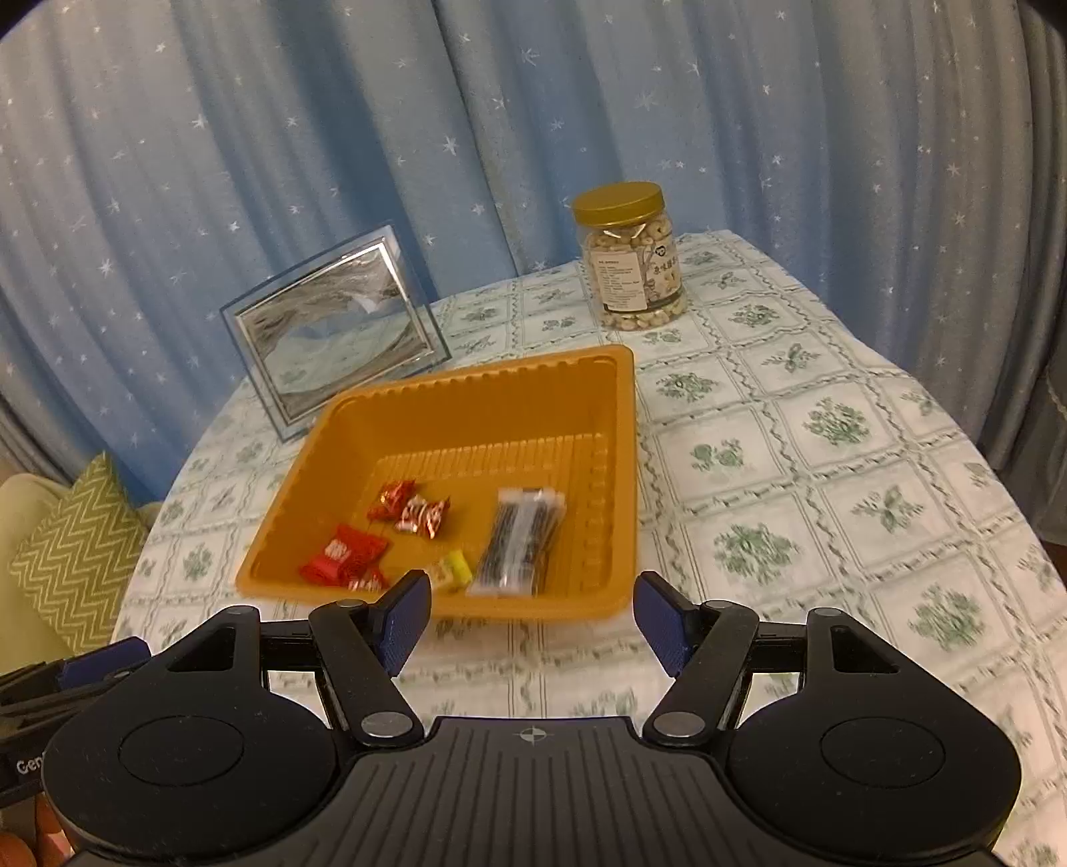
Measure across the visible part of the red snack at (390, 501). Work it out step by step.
Physical size ~ 3.6 cm
Endpoints: (381, 520), (401, 480)
Size in pixels = sqrt((401 - 381)**2 + (520 - 480)**2) = 45 px
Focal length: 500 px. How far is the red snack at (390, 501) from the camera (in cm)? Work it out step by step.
Distance from the camera = focal length * physical size / size in pixels = 500 * 3.6 / 45 = 40.0 cm
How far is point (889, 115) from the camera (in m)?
0.473
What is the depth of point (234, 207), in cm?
61.0
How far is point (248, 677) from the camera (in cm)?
6.1
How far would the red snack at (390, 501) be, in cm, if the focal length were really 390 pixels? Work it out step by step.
Distance from the camera = focal length * physical size / size in pixels = 390 * 3.6 / 45 = 31.2 cm
